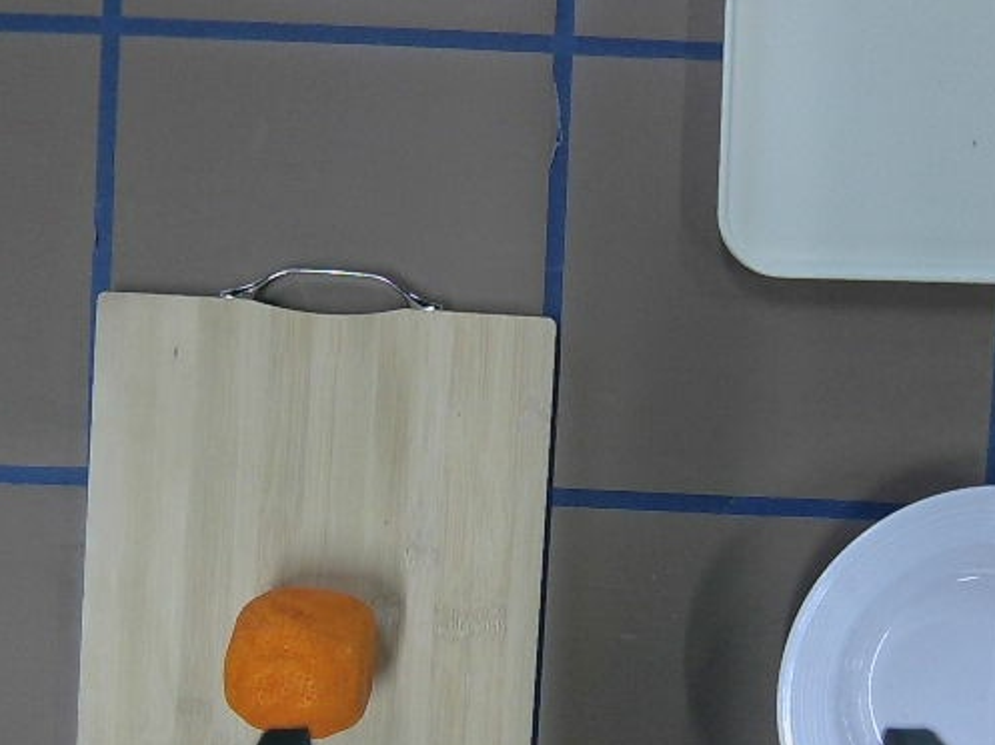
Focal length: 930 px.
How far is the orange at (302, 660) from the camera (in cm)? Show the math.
Real size ~ 7.1 cm
Opposite edges: (228, 649), (376, 672)
Size in the image = sqrt((376 - 228)**2 + (672 - 649)**2) = 150 px
Depth = focal length * real size / size in the image = 930 * 7.1 / 150 = 44.0 cm
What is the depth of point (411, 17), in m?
0.492
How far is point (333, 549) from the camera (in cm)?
49.2
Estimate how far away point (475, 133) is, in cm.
49.3
